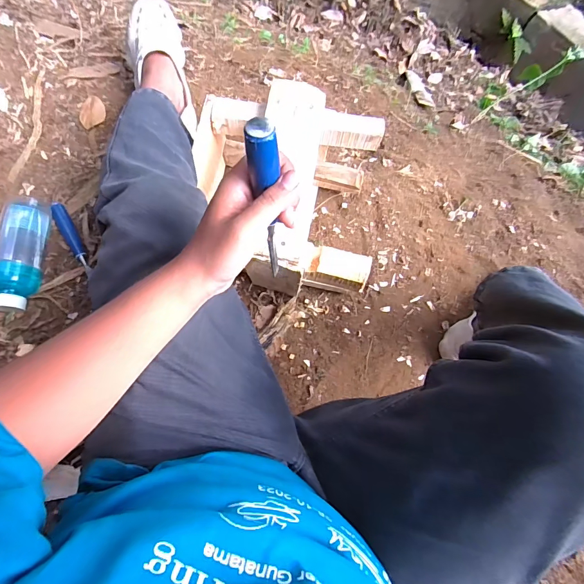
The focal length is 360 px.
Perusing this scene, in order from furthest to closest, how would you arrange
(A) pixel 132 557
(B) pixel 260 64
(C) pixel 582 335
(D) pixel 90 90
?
(B) pixel 260 64
(D) pixel 90 90
(C) pixel 582 335
(A) pixel 132 557

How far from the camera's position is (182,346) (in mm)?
394

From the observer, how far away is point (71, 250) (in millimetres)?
667

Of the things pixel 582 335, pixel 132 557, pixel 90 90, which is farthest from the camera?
pixel 90 90

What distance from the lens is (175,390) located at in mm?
384

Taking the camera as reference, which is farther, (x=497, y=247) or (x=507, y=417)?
(x=497, y=247)

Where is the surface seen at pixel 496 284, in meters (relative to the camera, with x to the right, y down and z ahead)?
(0.277, -0.010, 0.488)

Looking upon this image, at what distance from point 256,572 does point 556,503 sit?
20.3cm

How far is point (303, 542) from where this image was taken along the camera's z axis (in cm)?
26.6

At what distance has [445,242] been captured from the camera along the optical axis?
0.793 meters

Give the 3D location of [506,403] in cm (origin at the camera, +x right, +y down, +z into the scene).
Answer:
(15.1, 7.8, 25.4)

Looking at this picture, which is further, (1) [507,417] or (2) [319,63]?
(2) [319,63]

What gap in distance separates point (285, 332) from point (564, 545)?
1.580 feet

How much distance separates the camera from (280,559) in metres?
0.248

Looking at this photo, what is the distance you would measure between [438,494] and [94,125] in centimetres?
87.7

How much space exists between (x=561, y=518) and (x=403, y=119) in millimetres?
1281

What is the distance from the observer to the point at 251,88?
932mm

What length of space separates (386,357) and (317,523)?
423 mm

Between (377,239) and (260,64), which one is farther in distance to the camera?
(260,64)

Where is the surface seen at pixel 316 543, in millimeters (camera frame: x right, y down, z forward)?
(18, 189, 271)

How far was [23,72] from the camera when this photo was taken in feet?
2.639

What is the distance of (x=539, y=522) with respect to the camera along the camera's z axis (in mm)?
248

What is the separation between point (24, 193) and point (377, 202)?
0.713 metres
